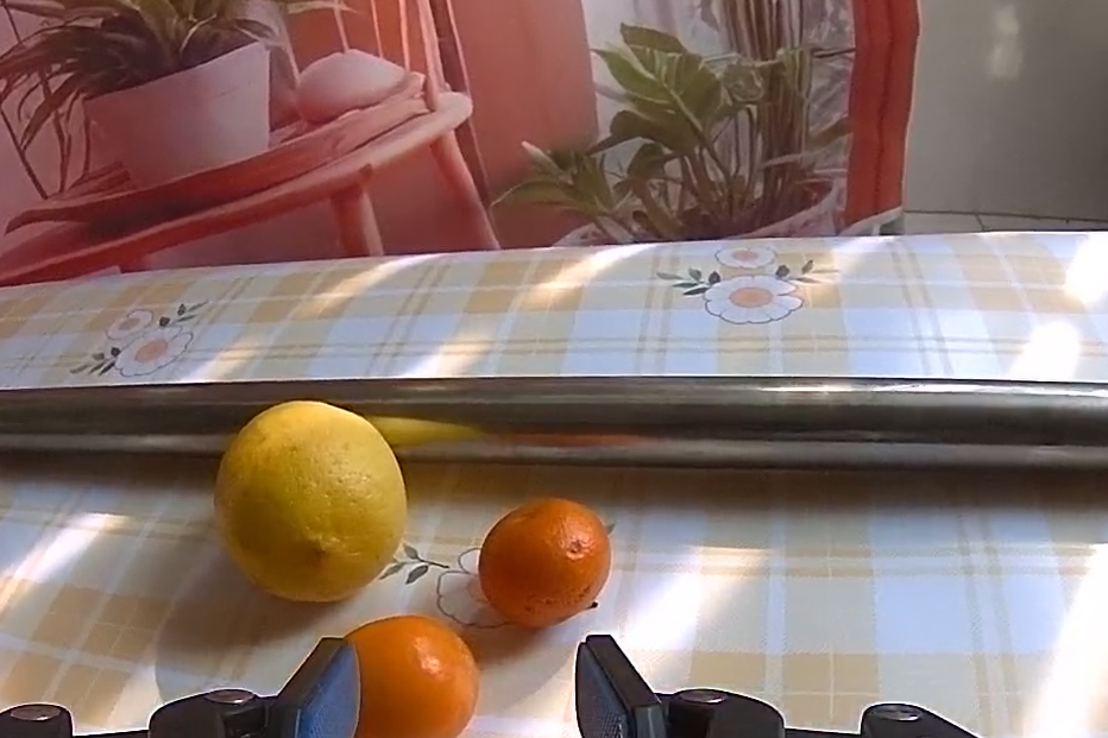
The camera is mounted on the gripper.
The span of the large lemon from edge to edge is 54 mm.
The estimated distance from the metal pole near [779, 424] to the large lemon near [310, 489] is 133 mm.
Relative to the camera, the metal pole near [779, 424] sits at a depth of 246 mm.
